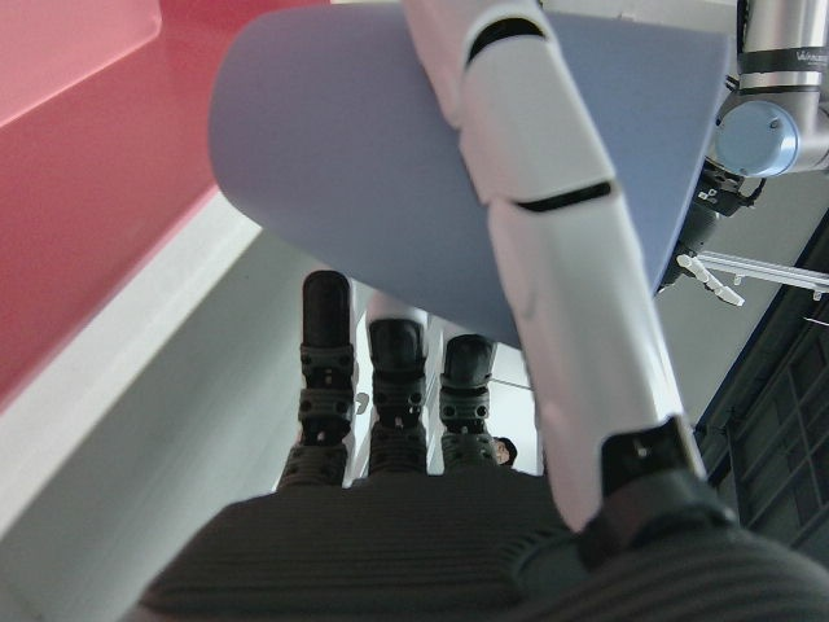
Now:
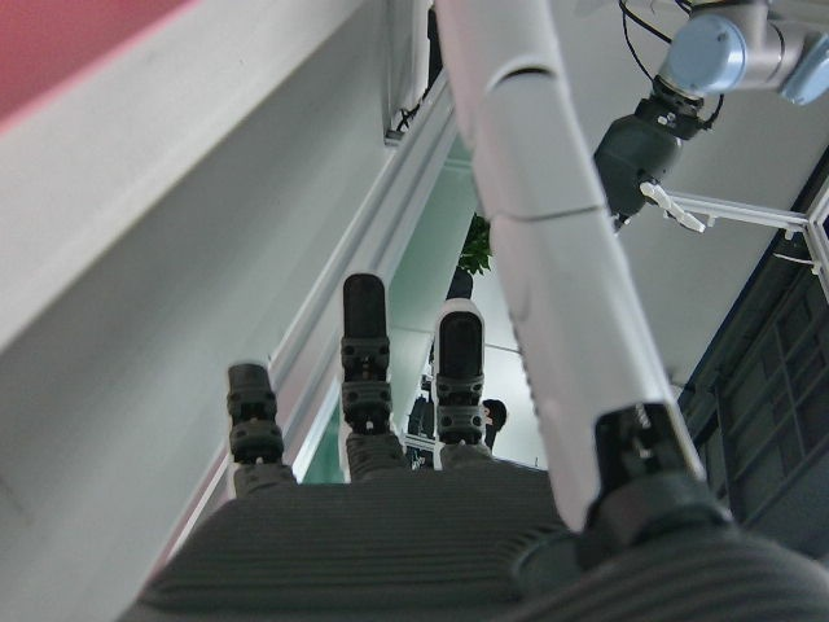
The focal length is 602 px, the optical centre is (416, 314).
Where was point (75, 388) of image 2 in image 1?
[117, 501]
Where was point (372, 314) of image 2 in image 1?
moved
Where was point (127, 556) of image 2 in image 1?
out of view
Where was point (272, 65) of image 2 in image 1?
hidden
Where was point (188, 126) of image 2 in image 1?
[238, 219]
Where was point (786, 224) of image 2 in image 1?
[815, 285]
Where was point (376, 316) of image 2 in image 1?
moved
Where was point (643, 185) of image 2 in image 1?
[680, 257]
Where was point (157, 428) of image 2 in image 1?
[192, 526]
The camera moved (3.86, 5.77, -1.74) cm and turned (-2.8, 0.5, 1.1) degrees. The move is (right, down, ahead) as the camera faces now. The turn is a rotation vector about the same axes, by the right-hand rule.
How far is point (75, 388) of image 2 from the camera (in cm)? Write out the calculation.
Same point in image 1: (117, 501)
Lens distortion: small
Without the rotation = (117, 501) rotated by (2.8, -0.5, -1.1) degrees = (118, 476)
Parallax in y = 476 − 388 = 88 px
Pixels from centre = 476 − 314 = 162 px
Depth = (focal length × move down − pixels from centre × move ahead) ÷ parallax = (602 × 5.77 − 162 × (-1.74)) ÷ 88 = (3473.54 − (-281.88)) ÷ 88 = 3755.42 ÷ 88 = 42.7 cm
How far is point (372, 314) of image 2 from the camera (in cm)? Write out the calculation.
Same point in image 1: it moved, so can't triangulate
Estimated depth ≈ 20.9 cm
